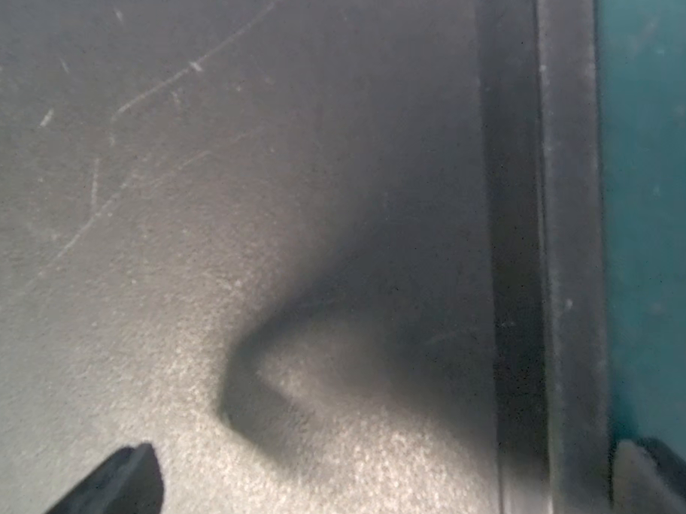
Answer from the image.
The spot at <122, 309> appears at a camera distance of 0.114 m.
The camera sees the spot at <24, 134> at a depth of 0.112 m.
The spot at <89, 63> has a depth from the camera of 0.105 m.
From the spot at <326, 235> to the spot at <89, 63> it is 0.060 m.
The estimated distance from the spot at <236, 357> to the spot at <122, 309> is 0.027 m.
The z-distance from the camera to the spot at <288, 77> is 0.097 m.
